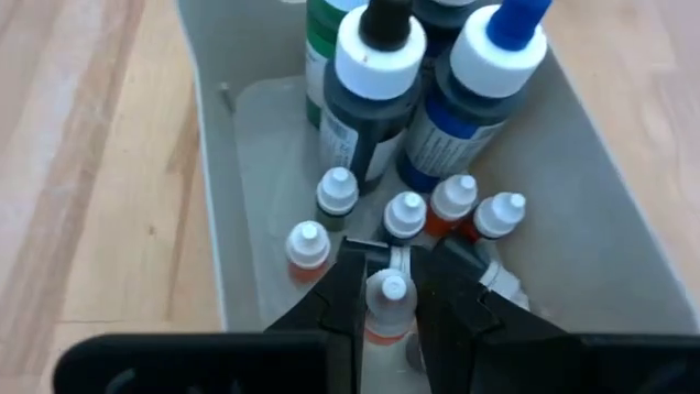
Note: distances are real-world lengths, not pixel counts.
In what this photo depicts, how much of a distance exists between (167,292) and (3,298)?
0.069 meters

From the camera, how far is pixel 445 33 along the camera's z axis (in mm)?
135

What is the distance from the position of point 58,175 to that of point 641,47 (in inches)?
15.05

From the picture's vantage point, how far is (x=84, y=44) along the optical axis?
0.210 m

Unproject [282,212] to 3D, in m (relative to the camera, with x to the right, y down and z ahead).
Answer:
(-0.035, 0.008, 0.183)

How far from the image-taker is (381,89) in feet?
0.369

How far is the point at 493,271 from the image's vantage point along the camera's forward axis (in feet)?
0.521

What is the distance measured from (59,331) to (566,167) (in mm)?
221

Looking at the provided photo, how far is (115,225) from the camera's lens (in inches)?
6.85

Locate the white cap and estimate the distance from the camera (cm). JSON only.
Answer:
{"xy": [384, 321], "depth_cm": 9.2}

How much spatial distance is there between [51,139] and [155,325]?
0.115 meters

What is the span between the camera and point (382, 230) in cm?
16.8

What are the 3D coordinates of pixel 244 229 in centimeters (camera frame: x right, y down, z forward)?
(-4.9, 1.5, 16.8)

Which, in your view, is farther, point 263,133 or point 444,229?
point 263,133

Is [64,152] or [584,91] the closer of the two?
[64,152]

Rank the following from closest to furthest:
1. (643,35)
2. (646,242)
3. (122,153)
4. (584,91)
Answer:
(646,242) → (122,153) → (584,91) → (643,35)

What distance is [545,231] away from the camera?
14.8 centimetres

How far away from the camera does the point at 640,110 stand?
0.236m
